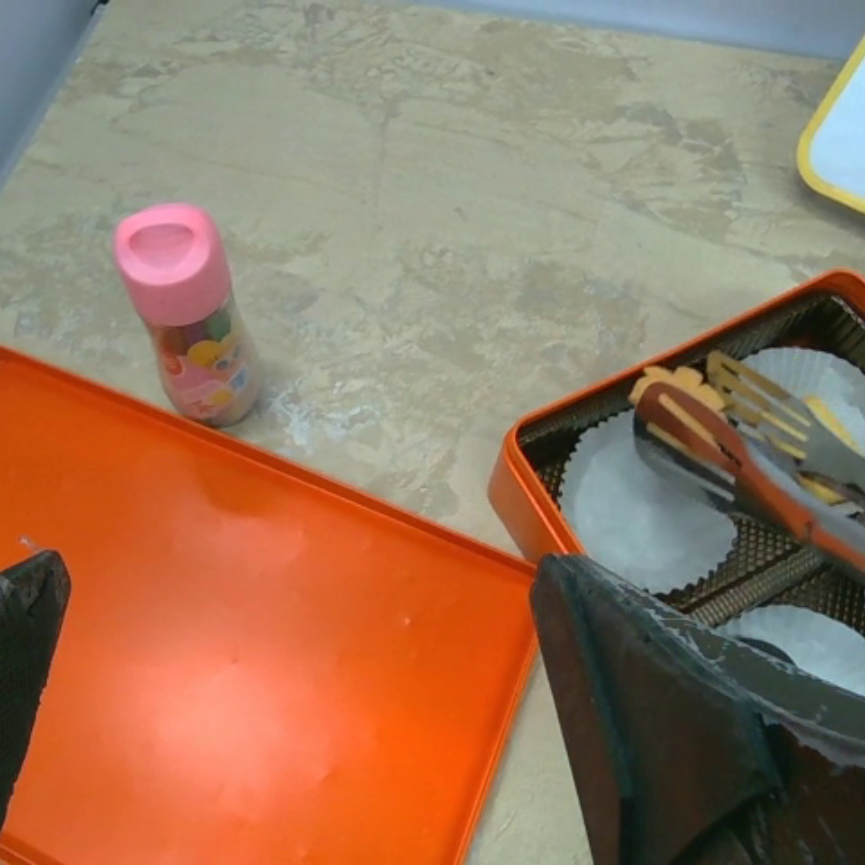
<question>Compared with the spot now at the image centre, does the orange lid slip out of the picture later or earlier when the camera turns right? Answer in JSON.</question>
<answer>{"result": "earlier"}</answer>
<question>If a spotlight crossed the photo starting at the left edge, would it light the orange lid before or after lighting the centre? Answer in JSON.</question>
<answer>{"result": "before"}</answer>
